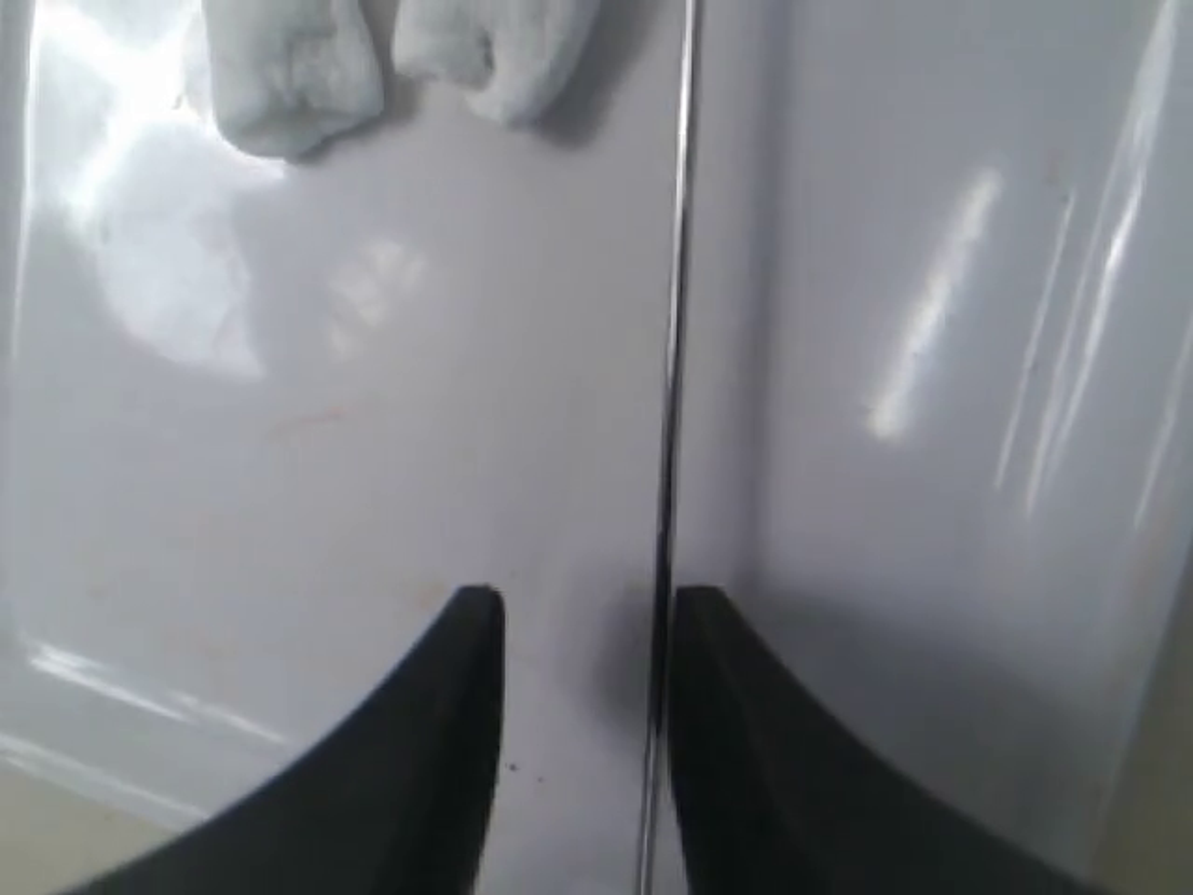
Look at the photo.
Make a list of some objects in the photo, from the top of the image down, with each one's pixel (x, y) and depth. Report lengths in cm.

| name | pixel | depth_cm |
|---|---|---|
| white cloth | [511, 58] | 12.7 |
| white cloth | [289, 77] | 13.1 |

